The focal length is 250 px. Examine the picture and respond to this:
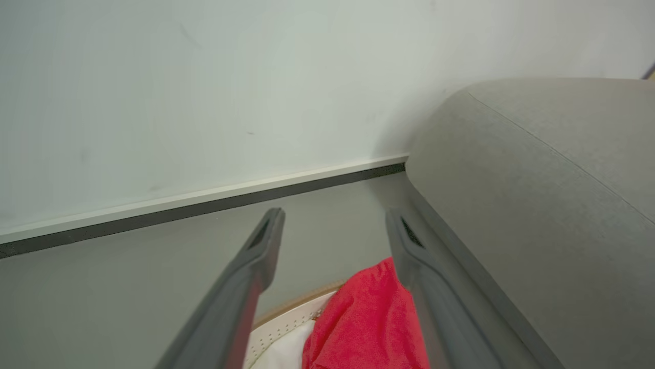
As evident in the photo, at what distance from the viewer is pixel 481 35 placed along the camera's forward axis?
55.3 cm

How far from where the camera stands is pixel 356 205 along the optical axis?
670mm

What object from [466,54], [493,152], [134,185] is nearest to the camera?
[493,152]

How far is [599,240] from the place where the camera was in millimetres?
298

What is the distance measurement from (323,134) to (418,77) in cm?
25.5

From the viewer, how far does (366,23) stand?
43.8 centimetres

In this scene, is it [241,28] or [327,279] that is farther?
[327,279]

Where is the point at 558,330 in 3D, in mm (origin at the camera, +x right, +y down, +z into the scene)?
(343, 200, 354)

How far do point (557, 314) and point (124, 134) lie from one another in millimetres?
733

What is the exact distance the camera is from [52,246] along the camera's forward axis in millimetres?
479

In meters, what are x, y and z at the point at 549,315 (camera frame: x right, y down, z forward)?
(0.335, 0.182, 0.362)

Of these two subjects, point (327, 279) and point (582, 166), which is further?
point (327, 279)

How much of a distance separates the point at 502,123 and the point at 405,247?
1.422 ft

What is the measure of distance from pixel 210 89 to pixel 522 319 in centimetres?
66.1

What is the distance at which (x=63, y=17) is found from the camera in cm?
28.3

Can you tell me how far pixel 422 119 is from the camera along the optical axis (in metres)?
0.67

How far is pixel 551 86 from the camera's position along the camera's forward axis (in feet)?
1.45

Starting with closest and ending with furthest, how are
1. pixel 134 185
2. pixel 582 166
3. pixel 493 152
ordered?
pixel 582 166
pixel 493 152
pixel 134 185

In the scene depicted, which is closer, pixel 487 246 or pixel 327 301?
pixel 327 301

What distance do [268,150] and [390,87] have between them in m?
0.30

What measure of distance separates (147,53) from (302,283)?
0.46 m

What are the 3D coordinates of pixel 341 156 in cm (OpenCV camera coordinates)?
(3.5, -10.2, 65.0)

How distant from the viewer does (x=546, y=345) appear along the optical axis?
0.39 m
